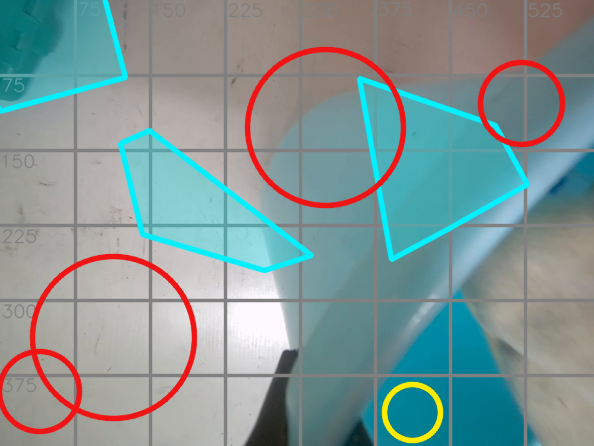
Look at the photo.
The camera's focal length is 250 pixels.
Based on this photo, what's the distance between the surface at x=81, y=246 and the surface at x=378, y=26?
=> 35.1 cm
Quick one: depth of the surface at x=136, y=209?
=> 24.1 cm
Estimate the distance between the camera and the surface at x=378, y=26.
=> 25.1 cm
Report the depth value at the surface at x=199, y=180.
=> 24.6 cm
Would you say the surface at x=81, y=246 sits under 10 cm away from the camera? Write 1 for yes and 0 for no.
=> 0
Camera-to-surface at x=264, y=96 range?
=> 24.4 cm
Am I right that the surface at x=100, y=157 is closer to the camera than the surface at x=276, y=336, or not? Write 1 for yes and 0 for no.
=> 1
